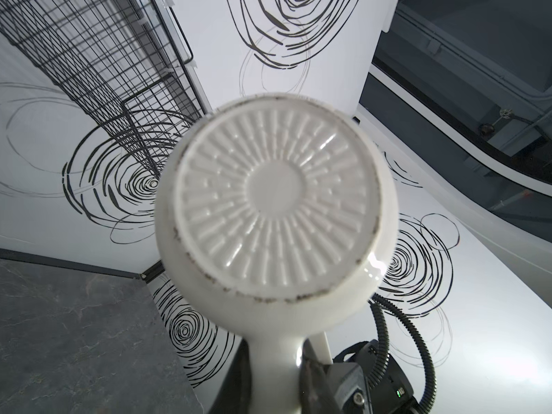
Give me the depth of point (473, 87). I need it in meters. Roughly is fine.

approximately 1.9 meters

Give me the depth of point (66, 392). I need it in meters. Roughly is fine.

approximately 0.3 meters

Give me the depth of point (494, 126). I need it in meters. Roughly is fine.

approximately 1.9 meters

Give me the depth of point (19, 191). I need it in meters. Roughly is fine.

approximately 0.4 meters

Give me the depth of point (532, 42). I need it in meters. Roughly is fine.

approximately 1.7 meters

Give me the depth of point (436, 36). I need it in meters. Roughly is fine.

approximately 1.9 meters

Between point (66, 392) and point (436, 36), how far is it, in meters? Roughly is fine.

approximately 2.7 meters

